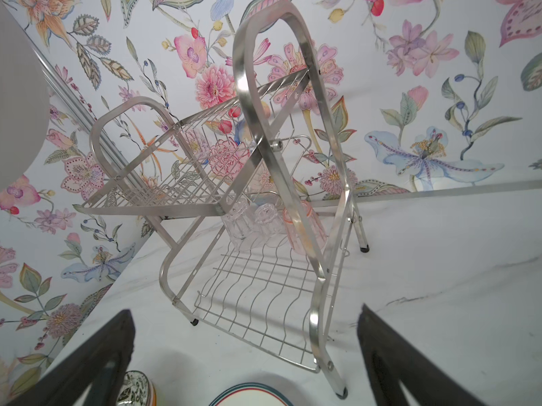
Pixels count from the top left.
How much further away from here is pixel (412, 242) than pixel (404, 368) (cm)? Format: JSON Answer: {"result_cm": 37.9}
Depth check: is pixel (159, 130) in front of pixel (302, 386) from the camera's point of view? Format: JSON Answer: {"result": false}
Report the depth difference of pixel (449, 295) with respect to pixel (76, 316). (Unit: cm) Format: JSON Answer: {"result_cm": -29.4}
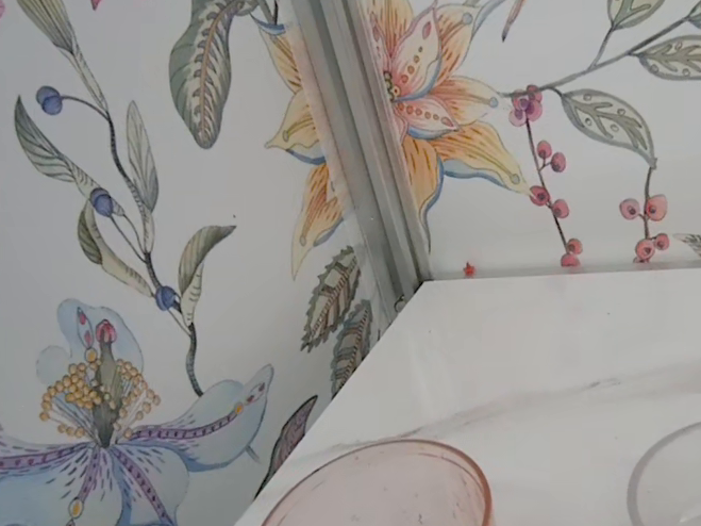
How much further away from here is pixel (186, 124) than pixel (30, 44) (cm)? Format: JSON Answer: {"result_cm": 7.3}
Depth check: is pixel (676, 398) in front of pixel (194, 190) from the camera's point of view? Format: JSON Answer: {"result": true}
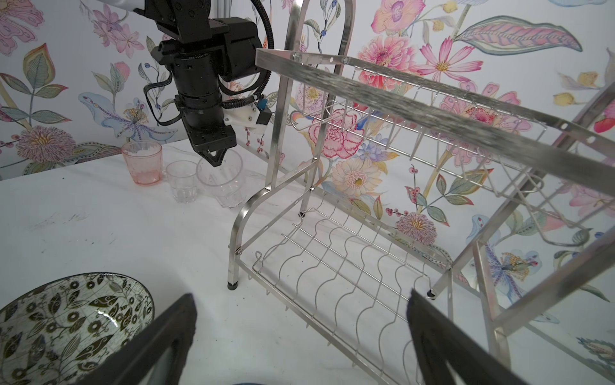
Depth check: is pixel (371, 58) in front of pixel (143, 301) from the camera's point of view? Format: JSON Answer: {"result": false}
